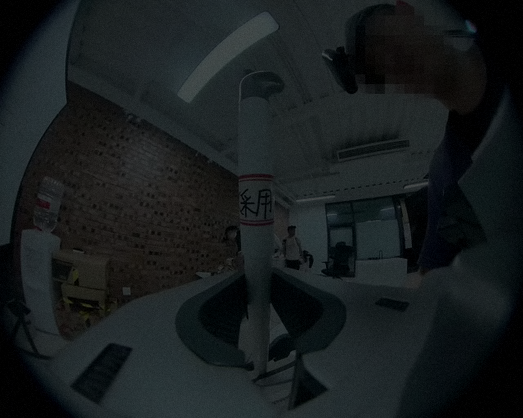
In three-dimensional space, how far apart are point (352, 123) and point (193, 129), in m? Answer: 2.5 meters
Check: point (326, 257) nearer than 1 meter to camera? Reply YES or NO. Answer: NO
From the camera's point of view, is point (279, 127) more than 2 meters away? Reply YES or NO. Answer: NO
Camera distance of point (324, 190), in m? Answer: 3.5 meters
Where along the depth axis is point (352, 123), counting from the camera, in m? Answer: 1.4 meters
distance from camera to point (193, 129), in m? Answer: 1.7 meters
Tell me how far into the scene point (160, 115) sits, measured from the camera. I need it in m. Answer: 1.2 meters
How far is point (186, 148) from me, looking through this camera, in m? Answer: 1.6 meters
